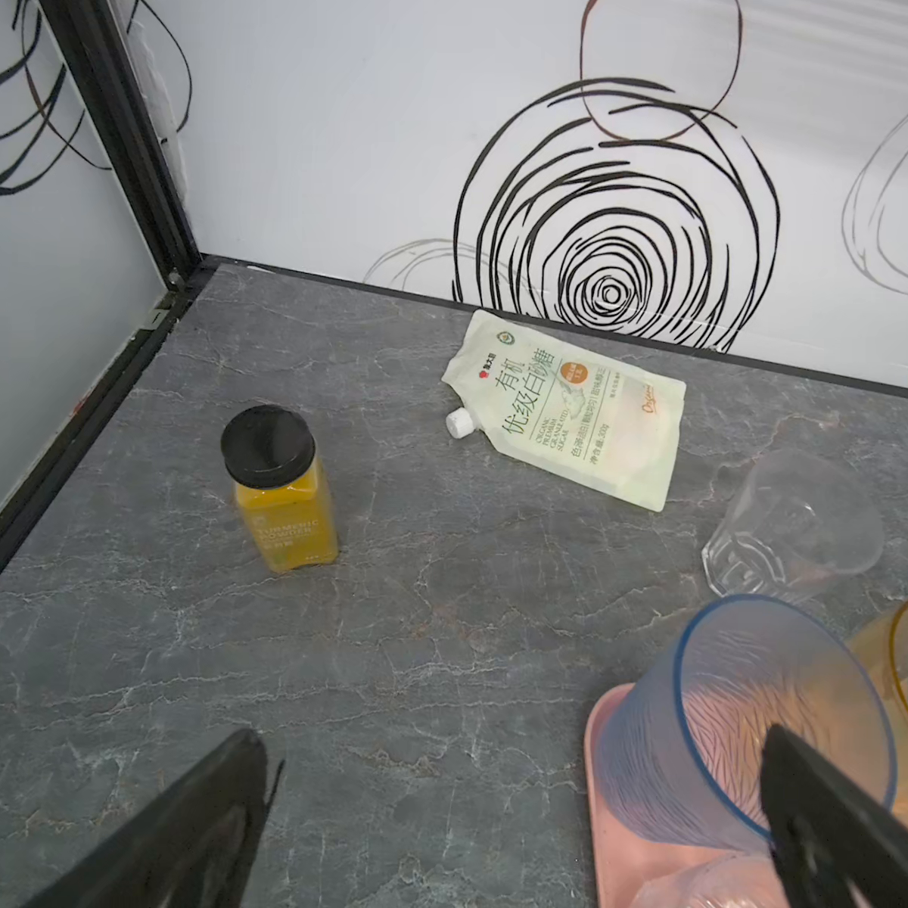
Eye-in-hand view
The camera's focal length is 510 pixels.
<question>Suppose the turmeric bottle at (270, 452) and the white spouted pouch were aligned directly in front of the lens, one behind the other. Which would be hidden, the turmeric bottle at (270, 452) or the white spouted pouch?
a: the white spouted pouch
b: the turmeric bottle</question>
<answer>a</answer>
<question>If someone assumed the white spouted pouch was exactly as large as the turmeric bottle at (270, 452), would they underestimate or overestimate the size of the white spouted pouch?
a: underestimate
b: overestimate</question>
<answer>a</answer>
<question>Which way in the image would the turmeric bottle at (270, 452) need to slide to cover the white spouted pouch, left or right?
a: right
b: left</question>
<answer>a</answer>
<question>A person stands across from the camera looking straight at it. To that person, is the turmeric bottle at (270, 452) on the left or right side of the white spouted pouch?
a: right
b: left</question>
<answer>a</answer>
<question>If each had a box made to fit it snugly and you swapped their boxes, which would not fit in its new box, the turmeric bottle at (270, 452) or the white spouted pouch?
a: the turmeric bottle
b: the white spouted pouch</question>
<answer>b</answer>
